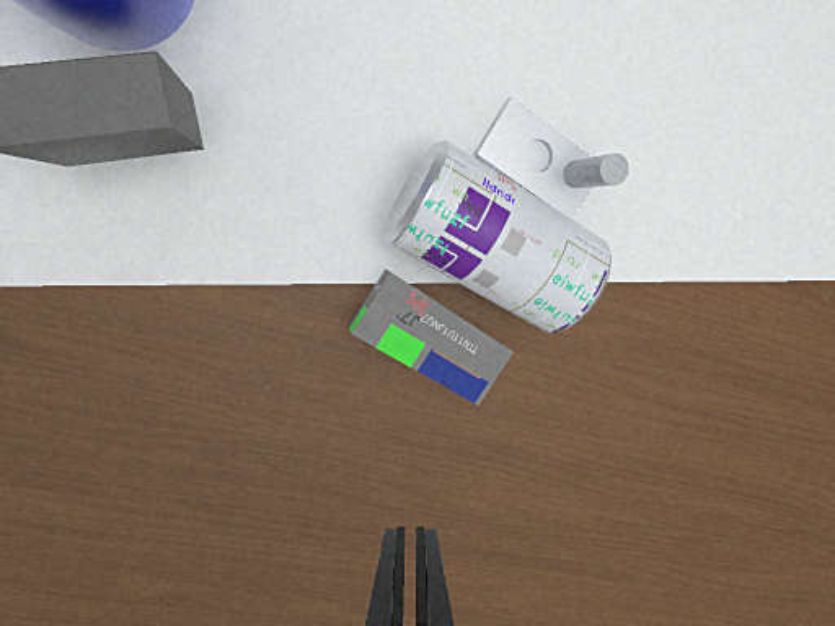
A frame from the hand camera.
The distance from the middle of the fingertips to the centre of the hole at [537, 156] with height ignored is 169 mm.
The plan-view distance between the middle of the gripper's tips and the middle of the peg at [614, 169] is 184 mm.
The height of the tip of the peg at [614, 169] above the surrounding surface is 47 mm.
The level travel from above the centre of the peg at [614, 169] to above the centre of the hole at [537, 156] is 29 mm.
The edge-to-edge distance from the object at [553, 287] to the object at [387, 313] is 15 mm.
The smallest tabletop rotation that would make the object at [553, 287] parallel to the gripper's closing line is 29 degrees.
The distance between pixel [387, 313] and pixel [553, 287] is 100 mm.
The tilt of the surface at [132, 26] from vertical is 3 degrees.
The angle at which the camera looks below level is 75 degrees.
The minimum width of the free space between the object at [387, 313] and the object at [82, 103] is 127 mm.
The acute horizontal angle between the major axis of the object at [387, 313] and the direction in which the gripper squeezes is 33 degrees.
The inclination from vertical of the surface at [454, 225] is 74 degrees.
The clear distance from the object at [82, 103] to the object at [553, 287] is 111 mm.
